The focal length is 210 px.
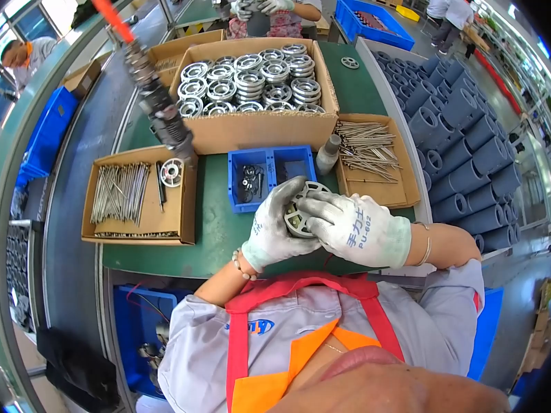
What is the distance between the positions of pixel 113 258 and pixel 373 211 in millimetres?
692

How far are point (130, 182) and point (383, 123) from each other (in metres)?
0.827

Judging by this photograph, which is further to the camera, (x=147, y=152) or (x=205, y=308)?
(x=147, y=152)

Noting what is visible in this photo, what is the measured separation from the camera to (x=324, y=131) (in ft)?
1.645

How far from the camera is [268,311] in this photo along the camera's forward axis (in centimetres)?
26.6

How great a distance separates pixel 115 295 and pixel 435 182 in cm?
126.2

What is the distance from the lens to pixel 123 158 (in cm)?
52.6

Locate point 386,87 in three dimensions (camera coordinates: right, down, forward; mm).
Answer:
(424, -437, 619)

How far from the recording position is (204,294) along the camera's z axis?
358mm

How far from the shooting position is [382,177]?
0.574 meters

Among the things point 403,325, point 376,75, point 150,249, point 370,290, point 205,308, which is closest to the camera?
point 403,325

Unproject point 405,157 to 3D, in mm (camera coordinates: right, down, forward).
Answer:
(410, -153, 563)

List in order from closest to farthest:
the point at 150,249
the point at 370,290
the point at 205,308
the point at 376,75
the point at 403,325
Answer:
the point at 403,325 < the point at 370,290 < the point at 205,308 < the point at 150,249 < the point at 376,75

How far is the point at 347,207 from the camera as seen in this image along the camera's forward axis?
0.236 meters

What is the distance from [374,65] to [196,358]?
1.019 m

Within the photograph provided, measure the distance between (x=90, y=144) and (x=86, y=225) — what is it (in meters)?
0.474

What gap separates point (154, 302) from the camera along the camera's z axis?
70.2 cm

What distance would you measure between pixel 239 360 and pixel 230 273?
17.0 cm

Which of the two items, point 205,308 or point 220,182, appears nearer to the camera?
point 205,308

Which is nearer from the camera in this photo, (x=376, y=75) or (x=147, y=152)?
(x=147, y=152)

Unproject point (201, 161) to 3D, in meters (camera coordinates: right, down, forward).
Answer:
(-0.218, -0.132, 0.589)

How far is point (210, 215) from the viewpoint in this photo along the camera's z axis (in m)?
0.560

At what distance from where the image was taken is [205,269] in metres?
0.532
